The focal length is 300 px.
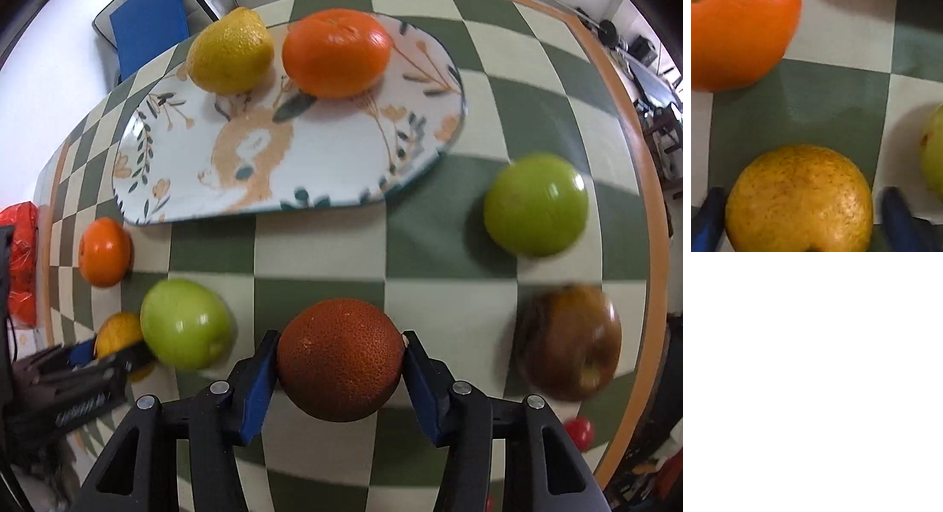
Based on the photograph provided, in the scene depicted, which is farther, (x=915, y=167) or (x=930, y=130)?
(x=915, y=167)

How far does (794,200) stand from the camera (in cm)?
8.8

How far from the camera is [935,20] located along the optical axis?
0.130 m

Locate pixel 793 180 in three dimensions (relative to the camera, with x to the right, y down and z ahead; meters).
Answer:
(-0.007, 0.017, 0.093)

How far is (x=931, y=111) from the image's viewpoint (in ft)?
0.448

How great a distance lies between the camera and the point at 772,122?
5.08 inches

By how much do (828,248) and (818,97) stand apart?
0.221ft

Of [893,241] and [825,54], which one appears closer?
[893,241]

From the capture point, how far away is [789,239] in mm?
85

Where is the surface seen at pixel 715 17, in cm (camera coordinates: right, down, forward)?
(-2.9, -3.1, 7.8)

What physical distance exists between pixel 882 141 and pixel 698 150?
0.085 meters

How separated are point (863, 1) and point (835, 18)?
0.052 ft

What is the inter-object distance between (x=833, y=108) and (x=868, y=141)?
22 millimetres

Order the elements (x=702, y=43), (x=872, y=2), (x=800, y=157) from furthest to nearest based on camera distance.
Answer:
(x=872, y=2), (x=800, y=157), (x=702, y=43)

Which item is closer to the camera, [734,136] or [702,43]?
[702,43]

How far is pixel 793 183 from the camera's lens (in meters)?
0.092

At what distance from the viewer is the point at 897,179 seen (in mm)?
140

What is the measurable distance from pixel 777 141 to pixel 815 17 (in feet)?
0.191

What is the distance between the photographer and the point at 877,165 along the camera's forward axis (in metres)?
0.137

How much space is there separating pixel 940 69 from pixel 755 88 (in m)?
0.089

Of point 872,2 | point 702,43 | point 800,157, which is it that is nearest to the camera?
point 702,43

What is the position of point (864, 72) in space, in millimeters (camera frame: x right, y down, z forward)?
(22, -24, 130)

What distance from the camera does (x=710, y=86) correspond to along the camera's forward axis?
95 millimetres
